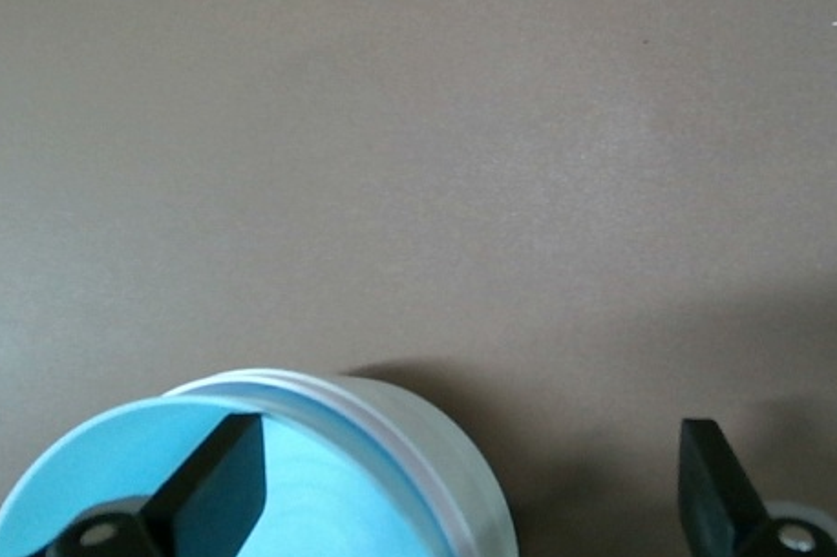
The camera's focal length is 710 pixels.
**State whether the blue bowl at pixel (342,521) appears left or right of the gripper.**
left

**Along the gripper's pointing direction, would the blue bowl at pixel (342,521) lie beyond a 0.9 inches advance?**
yes

